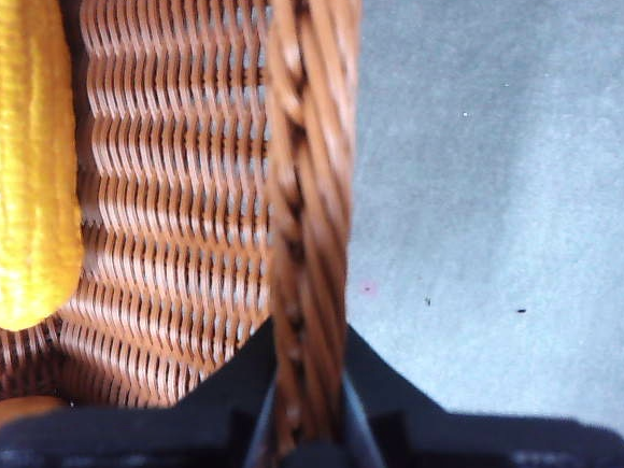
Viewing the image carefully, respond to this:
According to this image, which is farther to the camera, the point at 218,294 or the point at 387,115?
the point at 387,115

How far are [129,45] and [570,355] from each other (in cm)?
28.9

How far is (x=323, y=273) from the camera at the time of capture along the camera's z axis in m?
0.089

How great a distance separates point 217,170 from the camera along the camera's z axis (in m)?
0.186

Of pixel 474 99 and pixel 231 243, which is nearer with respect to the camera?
pixel 231 243

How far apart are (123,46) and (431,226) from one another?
189 millimetres

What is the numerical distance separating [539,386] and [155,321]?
0.231m

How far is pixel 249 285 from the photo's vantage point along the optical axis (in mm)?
186

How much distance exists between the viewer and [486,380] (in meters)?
0.303

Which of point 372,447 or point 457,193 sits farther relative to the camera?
point 457,193

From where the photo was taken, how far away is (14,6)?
0.188m

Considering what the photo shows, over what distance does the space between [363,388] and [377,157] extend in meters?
0.213

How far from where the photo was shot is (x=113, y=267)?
0.707 feet

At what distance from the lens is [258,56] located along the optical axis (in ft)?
0.567

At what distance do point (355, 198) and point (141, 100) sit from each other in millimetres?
138

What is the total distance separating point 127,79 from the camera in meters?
0.200

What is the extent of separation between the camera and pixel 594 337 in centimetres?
28.9

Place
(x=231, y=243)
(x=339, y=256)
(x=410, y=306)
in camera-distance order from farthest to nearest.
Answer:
(x=410, y=306) → (x=231, y=243) → (x=339, y=256)

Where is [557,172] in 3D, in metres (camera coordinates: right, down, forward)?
(0.138, -0.035, 0.273)

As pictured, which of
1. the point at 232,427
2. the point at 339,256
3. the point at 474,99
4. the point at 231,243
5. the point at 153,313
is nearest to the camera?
the point at 232,427

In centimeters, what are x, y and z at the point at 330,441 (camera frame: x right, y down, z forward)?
(0.4, 4.1, 9.7)

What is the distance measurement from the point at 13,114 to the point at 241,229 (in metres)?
0.101

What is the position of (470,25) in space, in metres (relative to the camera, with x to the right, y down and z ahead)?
(0.087, -0.114, 0.264)
